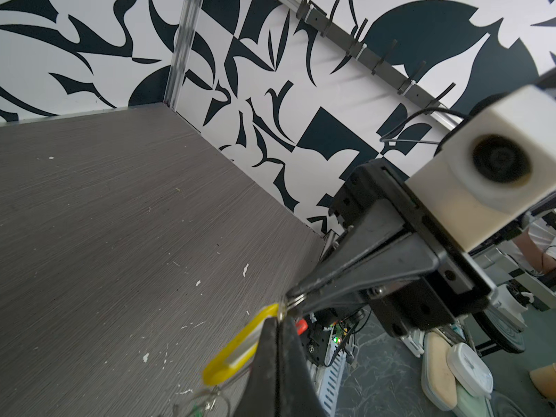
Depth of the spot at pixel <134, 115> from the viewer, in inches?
~26.9in

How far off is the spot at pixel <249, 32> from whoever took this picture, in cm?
~65.1cm

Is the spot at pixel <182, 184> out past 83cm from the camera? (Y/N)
N

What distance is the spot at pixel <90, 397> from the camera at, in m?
~0.306m

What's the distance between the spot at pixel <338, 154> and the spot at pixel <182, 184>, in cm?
~45.1cm

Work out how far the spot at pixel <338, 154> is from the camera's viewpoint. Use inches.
~27.4in

